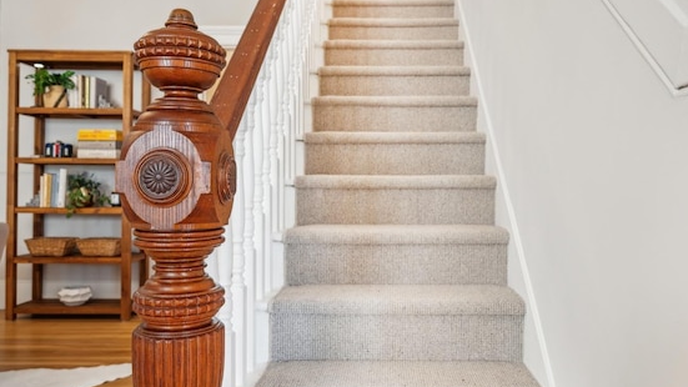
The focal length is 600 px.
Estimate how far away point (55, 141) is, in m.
4.38
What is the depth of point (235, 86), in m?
1.70
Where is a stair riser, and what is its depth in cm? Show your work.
Location: (395, 336)
Edge pixels: (270, 338), (520, 338)
Size in the image = 520 - 270 = 250 px
Actual size ≈ 89.4 cm
Distance from the camera = focal length × actual size / size in the image = 600 × 89.4 / 250 = 214.6 cm
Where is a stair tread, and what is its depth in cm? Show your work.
Location: (400, 386)
Edge pixels: (257, 383), (540, 386)
Size in the image = √((540 - 257)² + (386 - 383)²) = 283 px
Actual size ≈ 91.5 cm
Distance from the camera = focal length × actual size / size in the image = 600 × 91.5 / 283 = 194.0 cm
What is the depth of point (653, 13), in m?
1.40
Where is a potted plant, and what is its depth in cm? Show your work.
Location: (50, 86)
Edge pixels: (25, 78), (74, 88)
Size in the image = √((74 - 25)² + (88 - 78)²) = 50 px
Actual size ≈ 34.7 cm
Distance from the camera = focal length × actual size / size in the image = 600 × 34.7 / 50 = 416.4 cm
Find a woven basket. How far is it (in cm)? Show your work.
Location: (50, 246)
Edge pixels: (28, 246), (74, 246)
Size in the image = 74 - 28 = 46 px
Actual size ≈ 31.6 cm
Distance from the camera = focal length × actual size / size in the image = 600 × 31.6 / 46 = 412.2 cm
